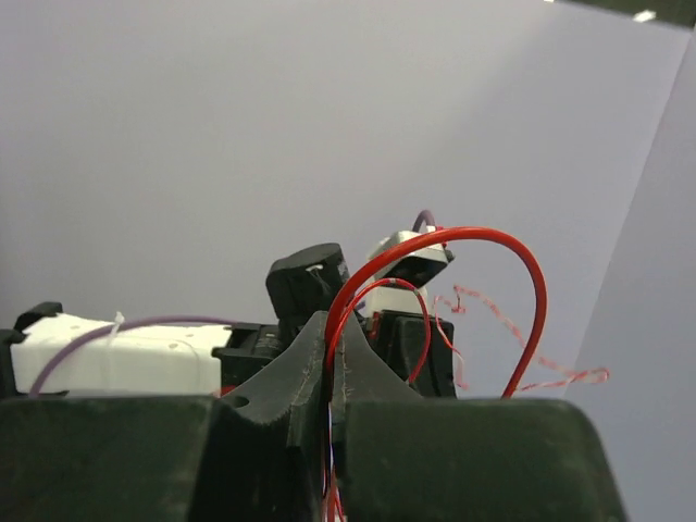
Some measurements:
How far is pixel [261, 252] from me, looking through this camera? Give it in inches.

26.5 in

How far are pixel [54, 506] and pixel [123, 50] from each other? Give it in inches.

27.2 in

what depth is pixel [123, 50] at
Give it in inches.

22.7 in

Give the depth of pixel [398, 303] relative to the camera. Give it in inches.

12.0 in

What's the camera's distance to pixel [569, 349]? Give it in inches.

29.9 in

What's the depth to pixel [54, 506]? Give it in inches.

1.2 in

